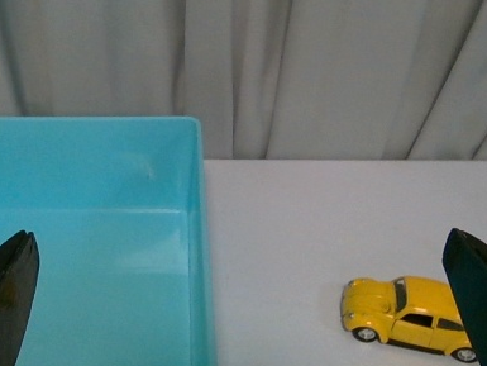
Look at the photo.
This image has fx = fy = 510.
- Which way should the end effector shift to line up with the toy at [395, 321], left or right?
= right
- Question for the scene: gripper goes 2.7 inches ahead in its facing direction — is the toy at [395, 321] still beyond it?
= yes
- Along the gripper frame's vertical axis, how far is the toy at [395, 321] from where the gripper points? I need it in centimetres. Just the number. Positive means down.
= 22.8
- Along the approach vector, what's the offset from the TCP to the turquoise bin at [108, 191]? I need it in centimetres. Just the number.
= 30.6
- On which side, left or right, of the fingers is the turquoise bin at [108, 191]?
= left
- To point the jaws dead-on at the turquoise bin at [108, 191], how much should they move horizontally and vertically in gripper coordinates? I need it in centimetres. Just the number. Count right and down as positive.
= -8.4, 22.0
